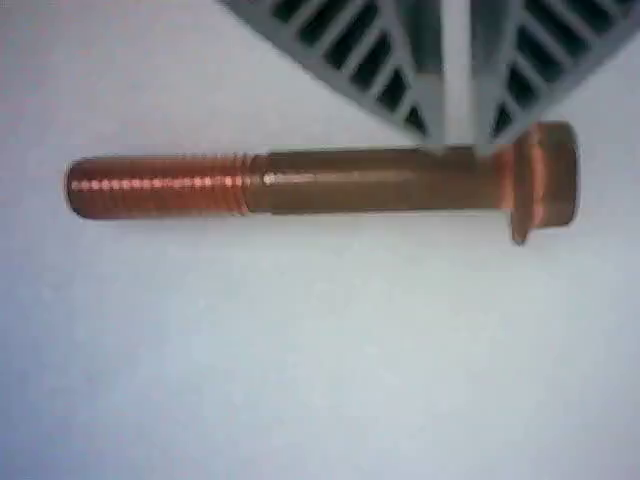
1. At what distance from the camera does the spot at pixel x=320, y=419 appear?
15.5 cm
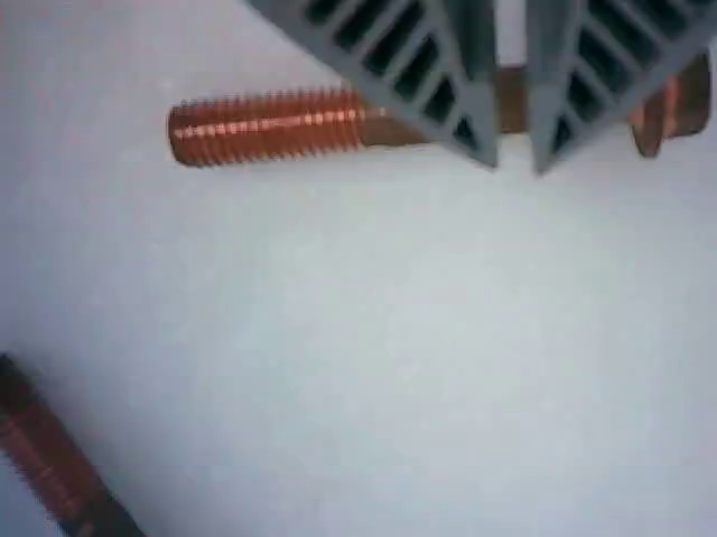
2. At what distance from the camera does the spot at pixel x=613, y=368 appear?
16.1 cm
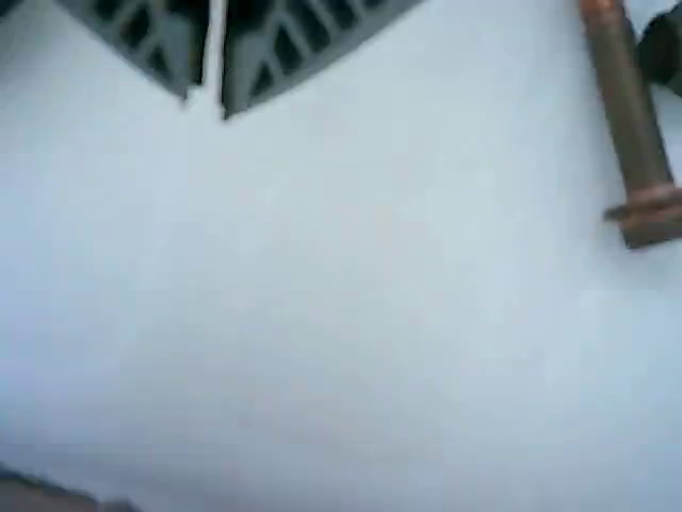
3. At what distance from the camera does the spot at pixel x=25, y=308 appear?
23.2 cm
